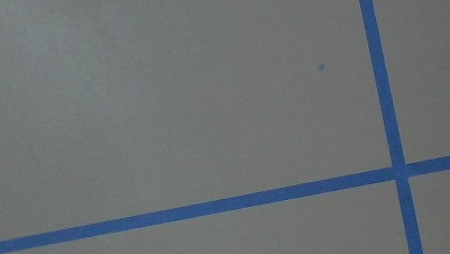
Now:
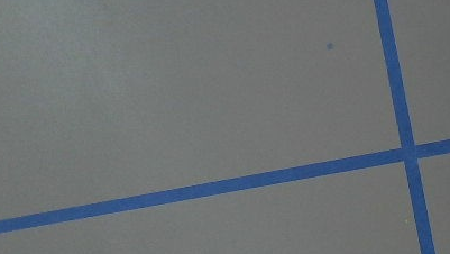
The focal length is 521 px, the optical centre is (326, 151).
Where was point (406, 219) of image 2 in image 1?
[398, 236]
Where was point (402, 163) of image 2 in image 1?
[393, 181]
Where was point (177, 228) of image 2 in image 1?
[174, 247]
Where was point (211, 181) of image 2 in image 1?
[207, 201]
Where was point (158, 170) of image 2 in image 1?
[155, 190]
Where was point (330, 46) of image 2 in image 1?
[322, 68]
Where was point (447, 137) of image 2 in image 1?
[436, 156]
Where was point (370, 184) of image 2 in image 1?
[363, 202]
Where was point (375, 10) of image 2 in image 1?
[365, 32]
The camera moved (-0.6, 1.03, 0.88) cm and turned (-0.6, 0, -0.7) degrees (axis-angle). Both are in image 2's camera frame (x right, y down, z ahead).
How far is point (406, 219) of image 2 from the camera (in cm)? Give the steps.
In image 1: (398, 236)
Lens distortion: small
Corrected for the turn = (398, 236) rotated by (0.6, 0, 0.7) degrees = (397, 231)
Shift in y = 231 - 219 = 12 px
Pixels from centre = 231 - 151 = 80 px
Depth = (focal length * move down - pixels from centre * move ahead) / shift = (521 * 1.03 - 80 * 0.88) / 12 = (536.63 - 70.4) / 12 = 466.23 / 12 = 38.9 cm
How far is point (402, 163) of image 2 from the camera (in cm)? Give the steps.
In image 1: (393, 181)
Lens distortion: small
Corrected for the turn = (393, 181) rotated by (0.6, 0, 0.7) degrees = (393, 176)
Shift in y = 176 - 163 = 13 px
Pixels from centre = 176 - 151 = 25 px
Depth = (focal length * move down - pixels from centre * move ahead) / shift = (521 * 1.03 - 25 * 0.88) / 13 = (536.63 - 22) / 13 = 514.63 / 13 = 39.6 cm
